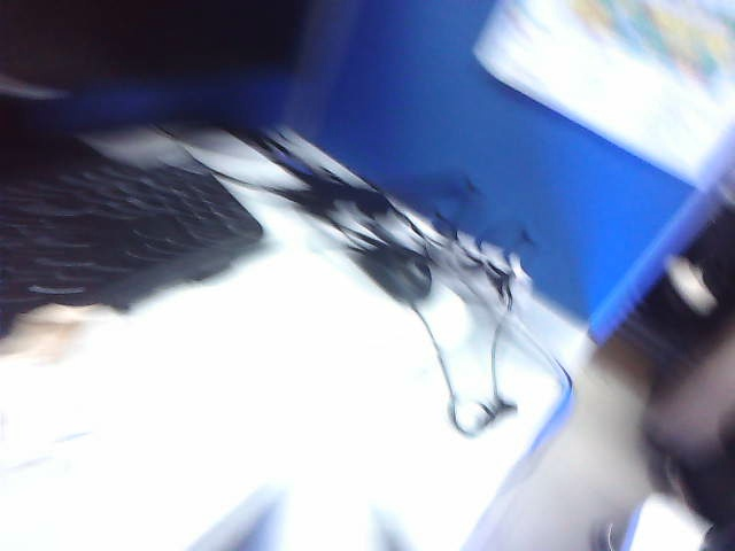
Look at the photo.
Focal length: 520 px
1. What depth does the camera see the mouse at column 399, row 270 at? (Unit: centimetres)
About 53.8 cm from the camera.
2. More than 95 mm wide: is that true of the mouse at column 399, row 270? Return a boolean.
False
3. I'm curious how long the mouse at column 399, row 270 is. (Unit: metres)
0.077 m, roughly.
